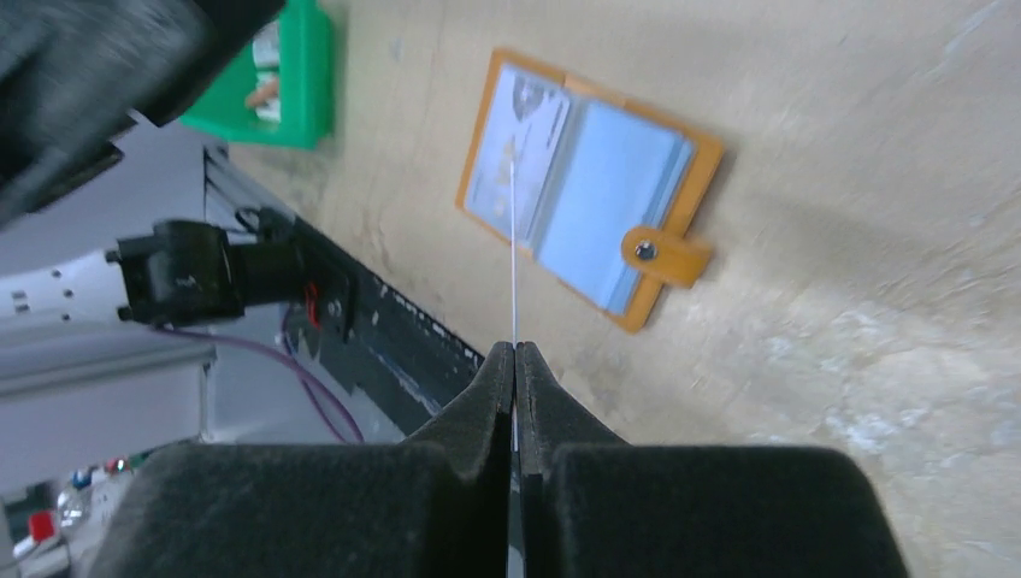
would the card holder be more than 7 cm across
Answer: Yes
